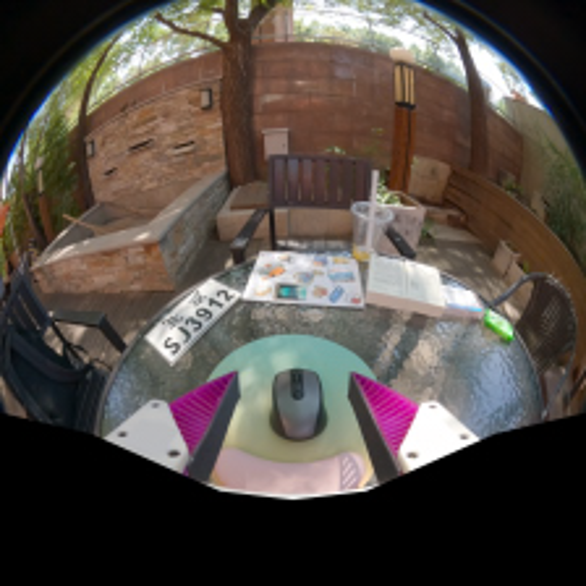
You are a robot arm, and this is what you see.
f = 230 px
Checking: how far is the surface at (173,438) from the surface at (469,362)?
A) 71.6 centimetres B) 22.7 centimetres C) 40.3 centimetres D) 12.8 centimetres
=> C) 40.3 centimetres
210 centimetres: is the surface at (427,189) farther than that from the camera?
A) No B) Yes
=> B) Yes
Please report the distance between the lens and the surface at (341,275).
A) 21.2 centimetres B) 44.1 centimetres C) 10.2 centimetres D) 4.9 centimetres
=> B) 44.1 centimetres
